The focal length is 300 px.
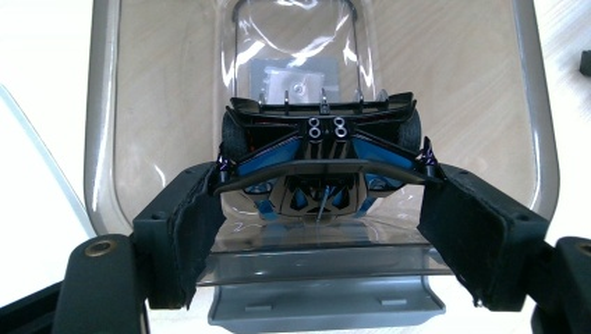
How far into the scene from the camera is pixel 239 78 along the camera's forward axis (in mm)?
243

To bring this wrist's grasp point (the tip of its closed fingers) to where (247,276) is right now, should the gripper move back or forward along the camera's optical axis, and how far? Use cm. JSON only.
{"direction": "back", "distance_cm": 2.8}

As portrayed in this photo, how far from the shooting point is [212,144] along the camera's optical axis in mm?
234

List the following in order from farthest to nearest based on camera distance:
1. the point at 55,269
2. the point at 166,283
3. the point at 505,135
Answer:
1. the point at 505,135
2. the point at 55,269
3. the point at 166,283

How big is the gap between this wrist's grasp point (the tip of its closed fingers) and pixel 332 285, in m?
0.043

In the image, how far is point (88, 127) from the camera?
23.3 centimetres

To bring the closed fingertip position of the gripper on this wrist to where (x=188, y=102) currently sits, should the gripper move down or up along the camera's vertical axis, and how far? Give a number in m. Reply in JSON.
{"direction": "up", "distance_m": 0.059}

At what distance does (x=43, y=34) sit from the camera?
24.4 cm

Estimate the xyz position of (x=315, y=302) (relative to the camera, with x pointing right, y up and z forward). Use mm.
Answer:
(8, -53, 118)

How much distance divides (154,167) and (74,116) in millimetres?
76

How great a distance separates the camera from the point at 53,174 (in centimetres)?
22.6

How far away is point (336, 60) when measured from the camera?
0.248 meters

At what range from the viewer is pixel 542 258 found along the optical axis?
2.52 inches

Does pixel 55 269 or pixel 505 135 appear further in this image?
pixel 505 135

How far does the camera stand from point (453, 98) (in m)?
0.249

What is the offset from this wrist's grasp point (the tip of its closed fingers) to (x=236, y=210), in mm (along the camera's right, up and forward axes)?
(-54, -26, 115)

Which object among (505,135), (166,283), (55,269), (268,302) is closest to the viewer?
(166,283)

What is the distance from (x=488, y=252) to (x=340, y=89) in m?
0.195

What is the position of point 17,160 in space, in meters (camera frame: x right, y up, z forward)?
(-0.210, 0.005, 0.226)

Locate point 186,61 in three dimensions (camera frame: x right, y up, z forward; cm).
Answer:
(-8.8, 8.5, 24.4)

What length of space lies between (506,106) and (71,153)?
35.0 cm

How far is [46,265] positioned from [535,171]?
38.0 cm

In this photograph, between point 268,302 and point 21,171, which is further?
point 21,171

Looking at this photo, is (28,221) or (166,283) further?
(28,221)

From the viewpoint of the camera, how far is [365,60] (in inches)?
9.86

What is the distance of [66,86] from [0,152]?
0.067 m

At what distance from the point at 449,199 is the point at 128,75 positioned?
0.818 ft
